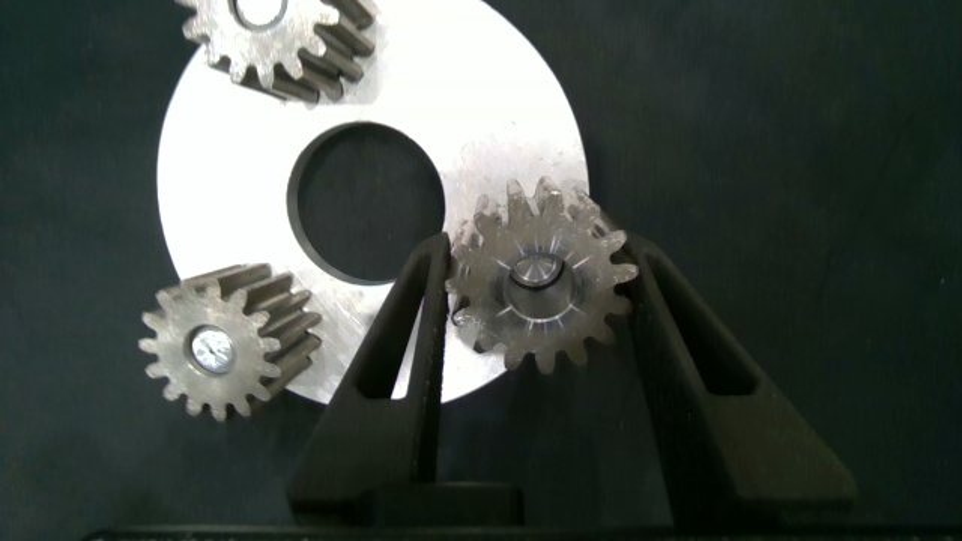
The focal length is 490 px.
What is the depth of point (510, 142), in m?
0.14
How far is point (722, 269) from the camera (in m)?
0.15
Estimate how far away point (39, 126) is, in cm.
16.3
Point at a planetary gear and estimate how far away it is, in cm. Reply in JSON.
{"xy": [286, 44], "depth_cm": 12.0}
